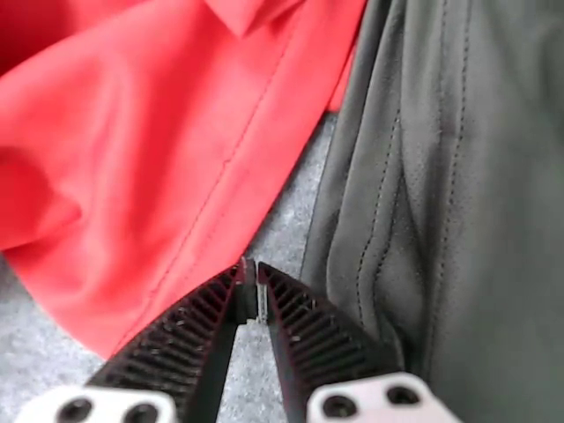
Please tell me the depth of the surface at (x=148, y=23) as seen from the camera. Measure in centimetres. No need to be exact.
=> 9
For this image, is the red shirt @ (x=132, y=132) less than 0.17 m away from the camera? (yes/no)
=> yes
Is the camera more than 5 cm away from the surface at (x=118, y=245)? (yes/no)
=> yes
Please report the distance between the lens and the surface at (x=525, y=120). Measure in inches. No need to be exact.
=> 5
